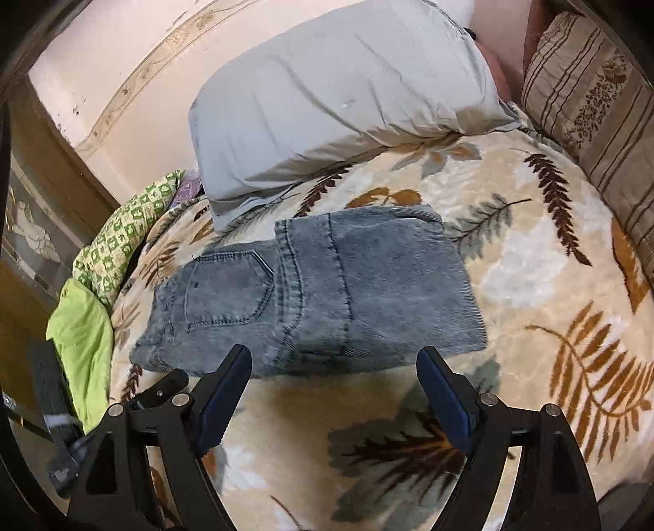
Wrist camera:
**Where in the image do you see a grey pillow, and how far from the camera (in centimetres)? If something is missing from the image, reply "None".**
(343,90), 34.1 centimetres

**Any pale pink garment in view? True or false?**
false

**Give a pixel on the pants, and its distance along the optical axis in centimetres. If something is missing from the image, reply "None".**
(311,294), 27.9 centimetres

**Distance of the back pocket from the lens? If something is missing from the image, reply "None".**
31.3 centimetres

